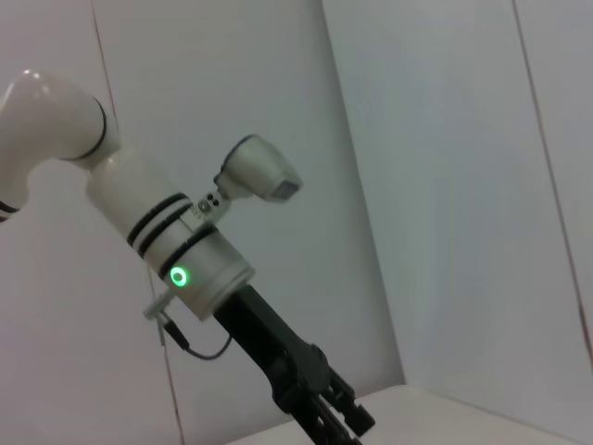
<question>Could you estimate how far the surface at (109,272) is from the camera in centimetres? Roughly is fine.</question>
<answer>Around 74 centimetres.</answer>
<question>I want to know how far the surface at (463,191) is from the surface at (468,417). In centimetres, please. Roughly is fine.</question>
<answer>About 29 centimetres.</answer>
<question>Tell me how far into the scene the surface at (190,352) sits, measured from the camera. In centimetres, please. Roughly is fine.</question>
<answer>That's 77 centimetres.</answer>
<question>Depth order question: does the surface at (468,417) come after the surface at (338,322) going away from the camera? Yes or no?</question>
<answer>no</answer>
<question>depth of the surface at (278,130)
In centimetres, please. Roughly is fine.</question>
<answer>The depth is 84 centimetres.</answer>
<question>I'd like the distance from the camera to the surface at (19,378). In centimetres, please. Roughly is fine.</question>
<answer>Roughly 70 centimetres from the viewpoint.</answer>
